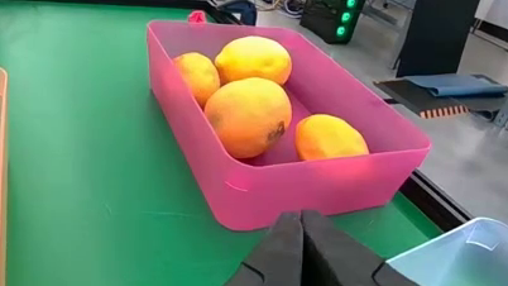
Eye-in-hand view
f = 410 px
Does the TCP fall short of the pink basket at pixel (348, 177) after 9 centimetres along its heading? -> Yes
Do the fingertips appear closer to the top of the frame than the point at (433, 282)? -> Yes
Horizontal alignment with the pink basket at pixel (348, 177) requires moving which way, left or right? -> Right
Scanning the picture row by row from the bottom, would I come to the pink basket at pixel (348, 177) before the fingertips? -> No
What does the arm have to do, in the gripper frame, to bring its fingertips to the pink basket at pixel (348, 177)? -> Right: 6.2 centimetres, then down: 6.3 centimetres, then forward: 18.9 centimetres
